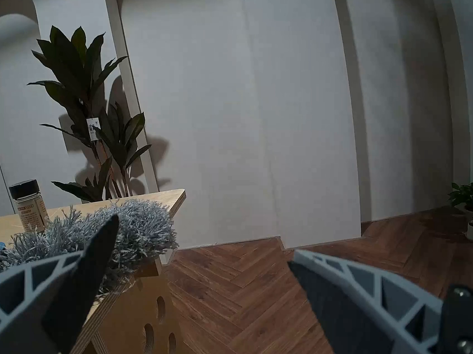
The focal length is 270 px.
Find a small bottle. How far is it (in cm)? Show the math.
Location: (25, 194)
Edges: (17, 211), (43, 202)
Size in pixels = √((43 - 17)² + (211 - 202)²) = 28 px
Real size ≈ 4.0 cm
Distance from the camera = focal length · real size / size in pixels = 270 · 4.0 / 28 = 38.6 cm
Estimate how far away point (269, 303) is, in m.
1.262
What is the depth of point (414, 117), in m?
1.618
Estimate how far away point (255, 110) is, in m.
1.736
